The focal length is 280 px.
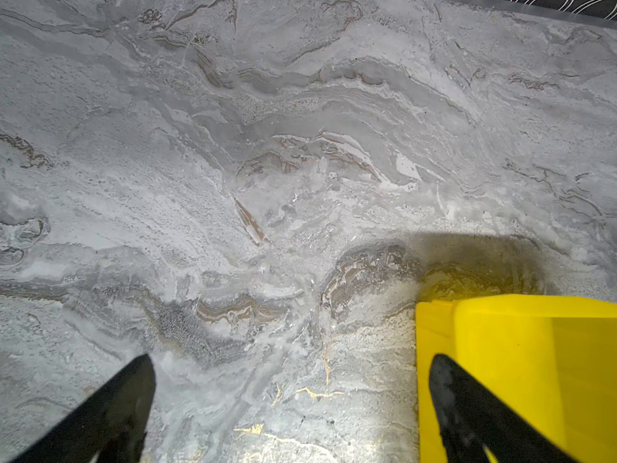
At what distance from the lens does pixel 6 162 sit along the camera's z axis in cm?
24.9

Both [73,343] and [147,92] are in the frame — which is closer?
[73,343]

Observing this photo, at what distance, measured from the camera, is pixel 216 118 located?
11.44 inches

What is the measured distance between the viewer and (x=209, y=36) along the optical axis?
298mm

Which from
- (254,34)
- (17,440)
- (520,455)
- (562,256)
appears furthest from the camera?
(562,256)

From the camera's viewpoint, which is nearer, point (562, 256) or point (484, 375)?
point (484, 375)

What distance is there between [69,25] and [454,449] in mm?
431

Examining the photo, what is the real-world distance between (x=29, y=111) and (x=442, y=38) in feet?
1.541

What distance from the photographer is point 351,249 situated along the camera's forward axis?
30.3 cm

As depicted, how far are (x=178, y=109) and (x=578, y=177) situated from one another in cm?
48.5

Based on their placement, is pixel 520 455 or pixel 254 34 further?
pixel 254 34

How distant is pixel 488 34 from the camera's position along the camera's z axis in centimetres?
37.0

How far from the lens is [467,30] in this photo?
36.4 cm

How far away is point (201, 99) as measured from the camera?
0.951 ft

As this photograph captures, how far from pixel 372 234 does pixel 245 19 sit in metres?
0.269

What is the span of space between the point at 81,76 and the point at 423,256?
0.399 metres

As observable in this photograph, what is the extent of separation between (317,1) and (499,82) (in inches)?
9.79

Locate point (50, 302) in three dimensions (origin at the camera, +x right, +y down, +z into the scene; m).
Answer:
(-0.231, 0.059, 0.246)

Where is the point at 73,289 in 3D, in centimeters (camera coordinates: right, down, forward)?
(-21.4, 4.9, 25.1)

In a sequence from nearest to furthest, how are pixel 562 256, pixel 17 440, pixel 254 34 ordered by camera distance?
pixel 17 440 → pixel 254 34 → pixel 562 256

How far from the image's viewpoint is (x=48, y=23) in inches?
10.54

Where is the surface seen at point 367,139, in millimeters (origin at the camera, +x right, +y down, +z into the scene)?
(66, -98, 321)

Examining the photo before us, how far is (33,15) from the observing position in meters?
0.266
